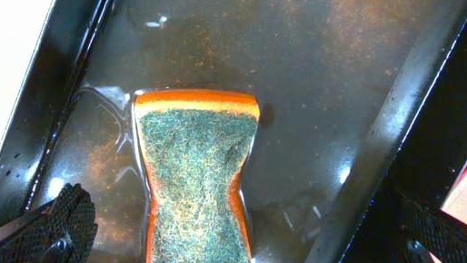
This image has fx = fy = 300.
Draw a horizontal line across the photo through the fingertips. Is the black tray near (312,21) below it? No
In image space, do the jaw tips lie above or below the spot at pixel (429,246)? Above
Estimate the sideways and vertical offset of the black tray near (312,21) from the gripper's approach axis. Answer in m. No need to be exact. Right: 0.04 m, up: 0.04 m
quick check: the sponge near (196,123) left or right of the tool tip Left
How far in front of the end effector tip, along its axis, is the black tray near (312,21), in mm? 81 mm
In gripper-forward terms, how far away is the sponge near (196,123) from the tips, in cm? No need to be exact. 4 cm
